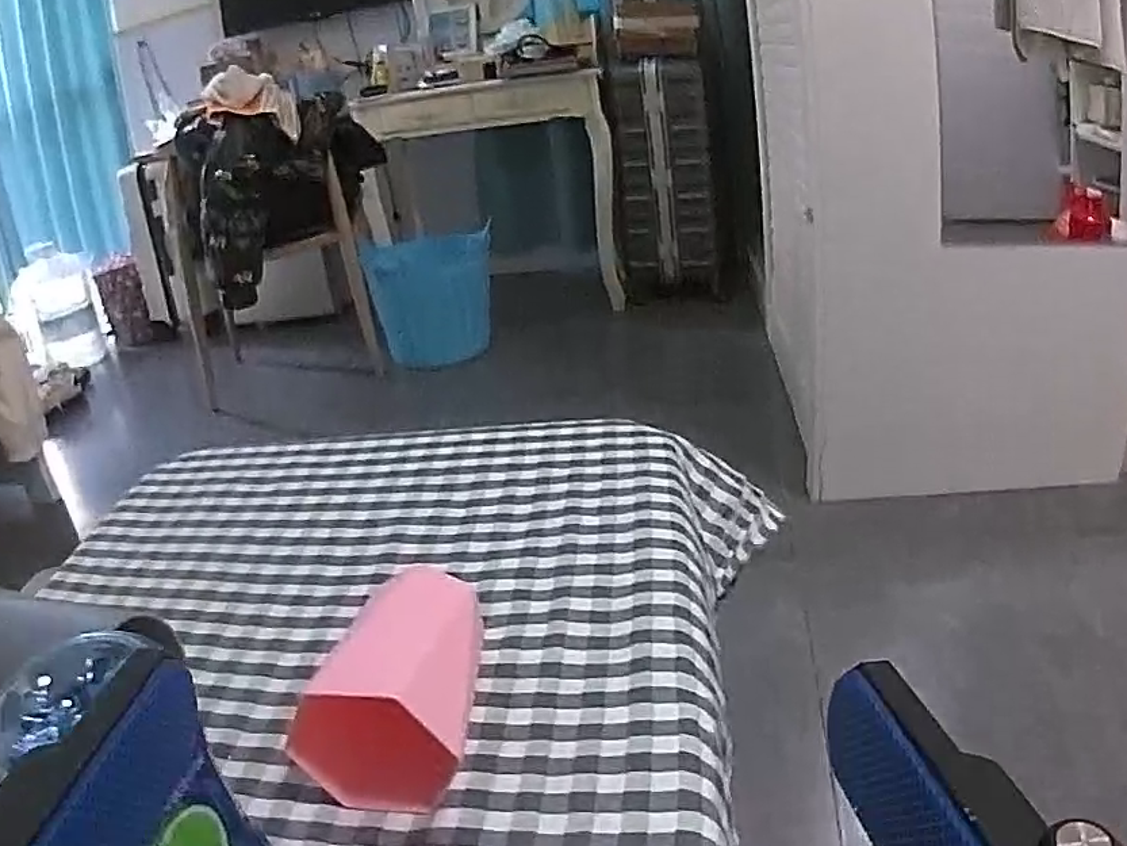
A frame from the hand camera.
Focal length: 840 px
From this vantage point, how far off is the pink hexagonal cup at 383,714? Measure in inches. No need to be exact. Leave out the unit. 11
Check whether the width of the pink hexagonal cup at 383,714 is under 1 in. no
